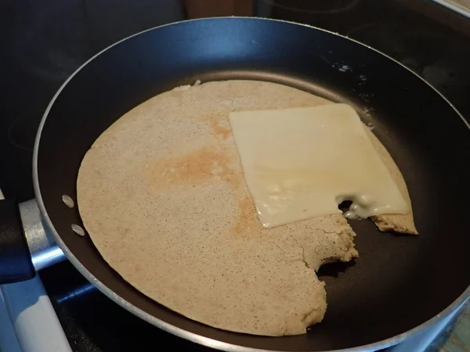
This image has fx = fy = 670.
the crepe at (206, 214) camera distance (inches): 14.9
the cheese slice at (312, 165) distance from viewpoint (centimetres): 40.0
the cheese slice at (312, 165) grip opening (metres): 0.074
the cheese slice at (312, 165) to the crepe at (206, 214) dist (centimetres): 7.2
